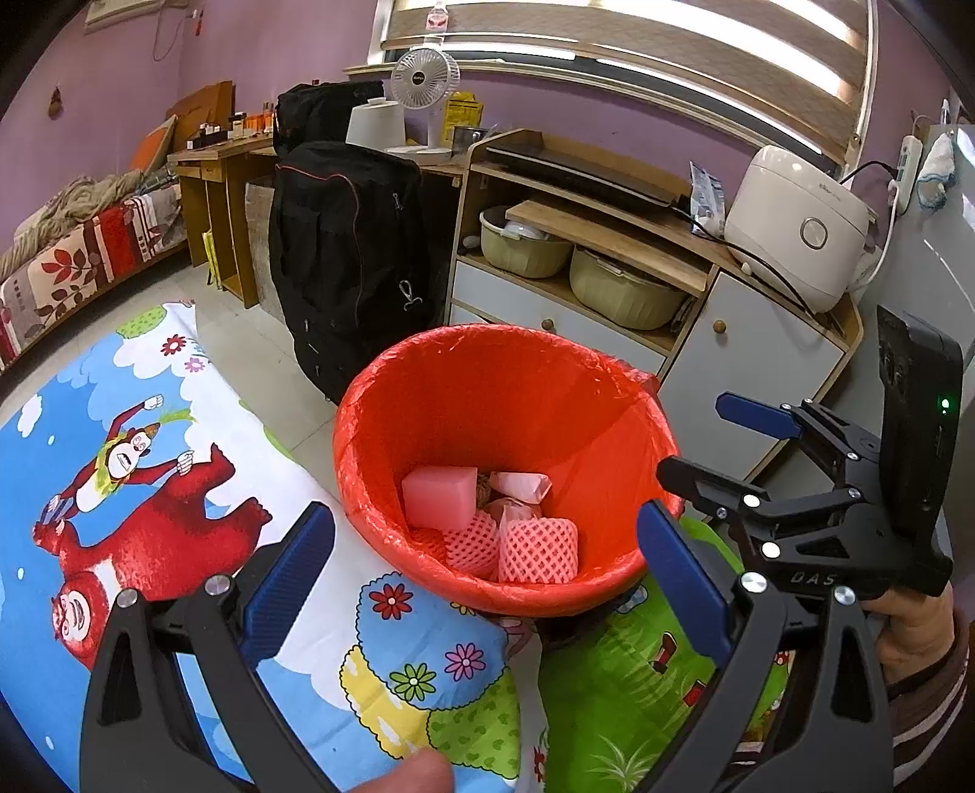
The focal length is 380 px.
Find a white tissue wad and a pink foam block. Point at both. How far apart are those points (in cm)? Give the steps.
White tissue wad: at (529, 488), depth ~ 43.3 cm
Pink foam block: at (438, 496), depth ~ 35.8 cm
Offset across the image ~ 9.9 cm
Depth offset = 43.3 - 35.8 = 7.5 cm
Distance = sqrt(offset across the image**2 + depth offset**2) = sqrt(9.9**2 + 7.5**2) = 12.4 cm
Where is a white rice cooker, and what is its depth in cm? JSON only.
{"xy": [783, 229], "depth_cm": 37.2}
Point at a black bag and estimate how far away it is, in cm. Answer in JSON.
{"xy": [350, 260], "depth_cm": 70.4}
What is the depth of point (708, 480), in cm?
13.7
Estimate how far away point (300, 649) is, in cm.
16.4
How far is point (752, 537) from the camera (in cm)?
10.3
